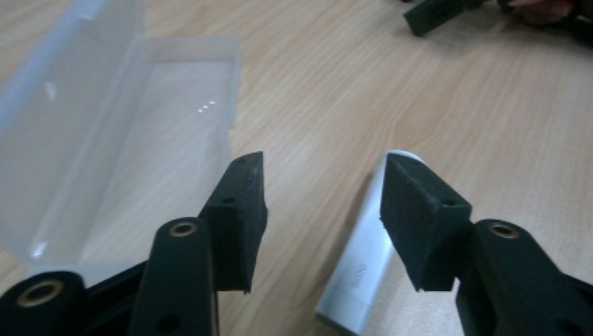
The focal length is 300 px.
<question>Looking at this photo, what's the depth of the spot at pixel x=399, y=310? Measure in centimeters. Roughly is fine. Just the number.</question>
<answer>14</answer>
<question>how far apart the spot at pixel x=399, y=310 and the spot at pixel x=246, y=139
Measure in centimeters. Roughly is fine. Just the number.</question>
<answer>13</answer>
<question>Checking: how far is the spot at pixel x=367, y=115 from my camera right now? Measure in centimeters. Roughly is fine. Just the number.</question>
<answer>21</answer>
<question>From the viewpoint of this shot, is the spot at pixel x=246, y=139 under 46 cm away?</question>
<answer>yes</answer>
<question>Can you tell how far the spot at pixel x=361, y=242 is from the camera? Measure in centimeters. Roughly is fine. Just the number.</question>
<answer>14</answer>
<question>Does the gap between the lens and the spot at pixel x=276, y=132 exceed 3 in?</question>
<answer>yes</answer>
